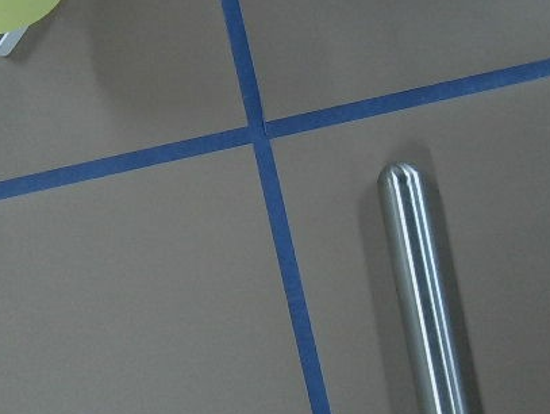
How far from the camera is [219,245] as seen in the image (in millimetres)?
347

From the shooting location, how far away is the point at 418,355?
13.22 inches

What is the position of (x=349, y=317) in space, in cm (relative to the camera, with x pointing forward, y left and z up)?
(34.8, -4.1, -6.1)

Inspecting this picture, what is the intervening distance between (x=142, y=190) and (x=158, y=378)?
10.4cm

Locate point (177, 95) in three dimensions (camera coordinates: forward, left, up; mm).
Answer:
(347, 54, 62)

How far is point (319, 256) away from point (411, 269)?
5.0cm

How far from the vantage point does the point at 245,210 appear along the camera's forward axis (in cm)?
34.7

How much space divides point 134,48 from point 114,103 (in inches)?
1.29

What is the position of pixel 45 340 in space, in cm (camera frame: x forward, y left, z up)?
(34.5, 12.6, -7.3)

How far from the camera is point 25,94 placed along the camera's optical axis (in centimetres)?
34.6

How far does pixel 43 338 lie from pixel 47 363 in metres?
0.014

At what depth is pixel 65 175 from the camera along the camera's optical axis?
34.6 centimetres

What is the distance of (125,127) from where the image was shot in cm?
34.7

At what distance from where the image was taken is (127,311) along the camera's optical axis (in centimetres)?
34.6

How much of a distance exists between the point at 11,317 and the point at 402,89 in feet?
0.818

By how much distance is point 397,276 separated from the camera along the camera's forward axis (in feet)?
1.113

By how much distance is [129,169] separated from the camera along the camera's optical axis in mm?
346

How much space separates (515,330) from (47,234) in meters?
0.263
